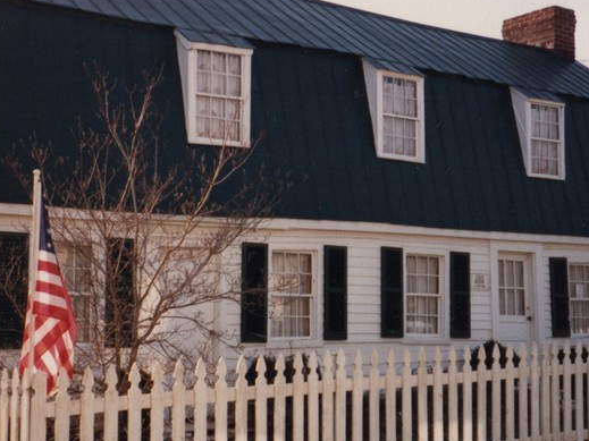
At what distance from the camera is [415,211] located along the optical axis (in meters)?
14.2

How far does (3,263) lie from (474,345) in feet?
27.9

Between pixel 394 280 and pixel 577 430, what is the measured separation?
4557 mm

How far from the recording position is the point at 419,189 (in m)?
14.4

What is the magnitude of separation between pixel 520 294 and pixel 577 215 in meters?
1.96

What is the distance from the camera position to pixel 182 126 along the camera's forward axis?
473 inches

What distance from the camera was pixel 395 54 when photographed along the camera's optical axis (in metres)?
15.2

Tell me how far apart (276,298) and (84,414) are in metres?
6.74

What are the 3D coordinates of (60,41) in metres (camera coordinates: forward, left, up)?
(11.29, 3.14, 2.41)

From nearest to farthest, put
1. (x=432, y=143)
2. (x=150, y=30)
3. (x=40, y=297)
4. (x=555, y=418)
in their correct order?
(x=40, y=297) → (x=555, y=418) → (x=150, y=30) → (x=432, y=143)

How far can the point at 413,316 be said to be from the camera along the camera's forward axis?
47.7 feet

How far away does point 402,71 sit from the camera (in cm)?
1435

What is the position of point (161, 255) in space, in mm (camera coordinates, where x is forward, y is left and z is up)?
(11430, 1817, -481)

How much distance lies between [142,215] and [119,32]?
404 cm

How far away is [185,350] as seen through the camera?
425 inches

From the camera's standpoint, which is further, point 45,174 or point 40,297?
point 45,174

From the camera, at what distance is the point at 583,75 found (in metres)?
19.2

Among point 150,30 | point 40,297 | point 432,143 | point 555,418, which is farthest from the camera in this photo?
point 432,143

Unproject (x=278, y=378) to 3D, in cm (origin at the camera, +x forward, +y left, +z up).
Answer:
(774, 15, -146)

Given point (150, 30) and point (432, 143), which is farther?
point (432, 143)

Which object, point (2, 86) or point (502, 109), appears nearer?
point (2, 86)

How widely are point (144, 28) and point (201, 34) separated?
860 mm

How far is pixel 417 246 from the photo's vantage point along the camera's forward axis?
47.5 ft
